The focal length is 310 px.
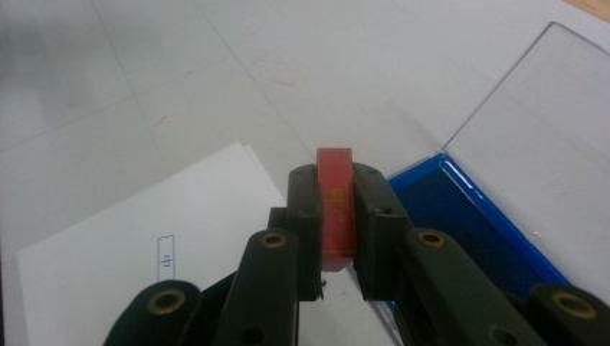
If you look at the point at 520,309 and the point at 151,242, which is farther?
the point at 151,242

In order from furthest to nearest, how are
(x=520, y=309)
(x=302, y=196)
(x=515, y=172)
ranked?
(x=515, y=172) → (x=302, y=196) → (x=520, y=309)

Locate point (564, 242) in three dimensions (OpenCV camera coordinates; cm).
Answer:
(14.9, 4.0, 17.8)

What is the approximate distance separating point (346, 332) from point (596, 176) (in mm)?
188

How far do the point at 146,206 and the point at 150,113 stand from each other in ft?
0.28

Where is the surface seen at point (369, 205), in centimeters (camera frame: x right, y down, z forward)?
(1.6, 0.8, 8.0)

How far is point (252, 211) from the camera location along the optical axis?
0.20m

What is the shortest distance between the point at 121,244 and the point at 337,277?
0.13m

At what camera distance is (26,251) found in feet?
0.62

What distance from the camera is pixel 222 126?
0.779 ft

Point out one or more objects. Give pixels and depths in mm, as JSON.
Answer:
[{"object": "white sheet", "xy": [143, 238], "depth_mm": 191}, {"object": "small red block", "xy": [334, 189], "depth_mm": 95}]

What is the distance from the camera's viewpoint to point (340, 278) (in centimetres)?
17.3

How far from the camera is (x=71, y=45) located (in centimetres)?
29.9

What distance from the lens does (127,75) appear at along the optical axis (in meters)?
0.27

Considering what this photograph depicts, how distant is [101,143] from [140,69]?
0.268 feet

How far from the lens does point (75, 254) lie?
0.19m

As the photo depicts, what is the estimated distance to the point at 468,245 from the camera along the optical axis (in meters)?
0.16

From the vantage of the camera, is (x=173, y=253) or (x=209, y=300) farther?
(x=173, y=253)
